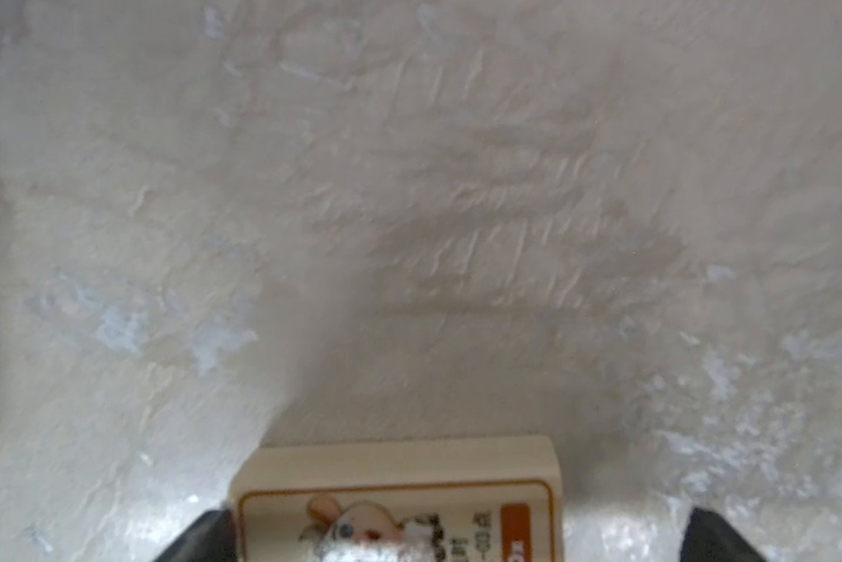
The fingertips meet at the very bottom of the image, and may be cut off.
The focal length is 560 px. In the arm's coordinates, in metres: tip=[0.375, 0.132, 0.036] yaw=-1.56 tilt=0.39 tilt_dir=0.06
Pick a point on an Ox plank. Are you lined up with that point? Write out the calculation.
Ox plank: at (397, 540)
Spot straight below the gripper: (454, 545)
Offset right in the image ≈ -0.010 m
Offset up in the image ≈ 0.001 m
Image right, in the arm's axes = (cos(yaw), sin(yaw)) = (cos(-1.56), sin(-1.56)) = (0.011, -1.000)
Image up, in the arm's axes = (-sin(yaw), cos(yaw)) = (1.000, 0.011)
Move = offset right · image right + offset up · image up = -0.010 · (0.011, -1.000) + 0.001 · (1.000, 0.011) = (0.001, 0.010) m
New position = tip + move = (0.375, 0.132) + (0.001, 0.010) = (0.376, 0.142) m
Distance to move = √(0.001² + 0.010²) = 0.010 m
Lined up (within 0.02 m)? 0.010 < 0.02, so yes
